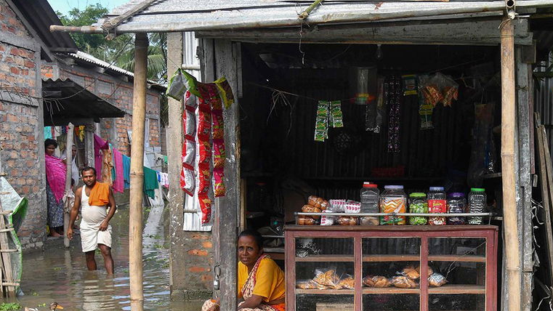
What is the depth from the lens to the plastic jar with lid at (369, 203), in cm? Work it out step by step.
Edges: (369, 182), (369, 225)
True span across the view ≈ 35.3 cm
Span in the image = 225 − 182 = 43 px
Focal length ≈ 670 px
Depth = focal length × true span ÷ span in the image = 670 × 35.3 ÷ 43 = 550.0 cm
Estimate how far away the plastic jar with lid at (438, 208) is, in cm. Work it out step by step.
Edges: (436, 186), (438, 225)
True span across the view ≈ 31.2 cm
Span in the image = √((438 − 436)² + (225 − 186)²) = 39 px
Depth = focal length × true span ÷ span in the image = 670 × 31.2 ÷ 39 = 536.0 cm
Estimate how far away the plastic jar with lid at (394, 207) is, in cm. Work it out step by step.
Edges: (393, 184), (393, 225)
True span across the view ≈ 32.4 cm
Span in the image = 225 − 184 = 41 px
Depth = focal length × true span ÷ span in the image = 670 × 32.4 ÷ 41 = 529.5 cm
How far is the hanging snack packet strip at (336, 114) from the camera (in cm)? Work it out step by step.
Edges: (334, 100), (336, 128)
True span across the view ≈ 26.4 cm
Span in the image = √((336 − 334)² + (128 − 100)²) = 28 px
Depth = focal length × true span ÷ span in the image = 670 × 26.4 ÷ 28 = 631.7 cm
